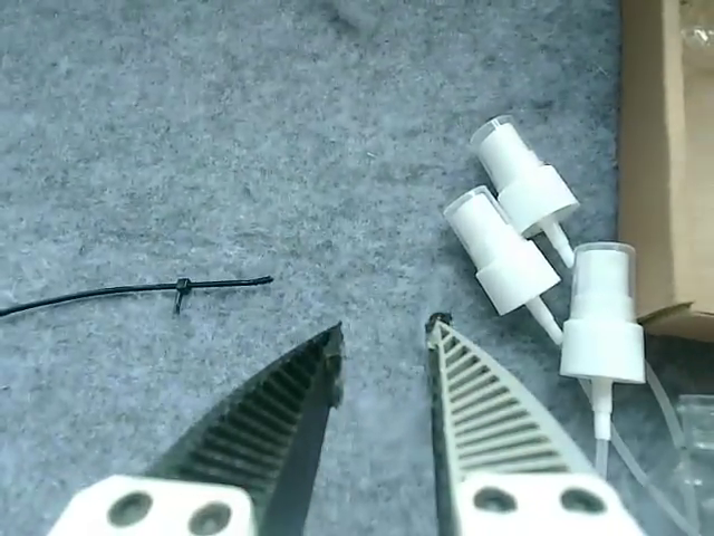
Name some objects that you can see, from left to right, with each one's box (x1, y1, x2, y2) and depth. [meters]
1. black cable tie: [174, 277, 192, 315]; 0.188 m
2. white spray pump: [444, 186, 562, 344]; 0.161 m
3. white spray pump: [470, 116, 579, 267]; 0.168 m
4. white spray pump: [560, 242, 645, 470]; 0.147 m
5. cardboard box: [618, 0, 714, 342]; 0.148 m
6. clear plastic bottle: [677, 395, 714, 535]; 0.150 m
7. clear plastic bottle: [679, 0, 714, 69]; 0.198 m

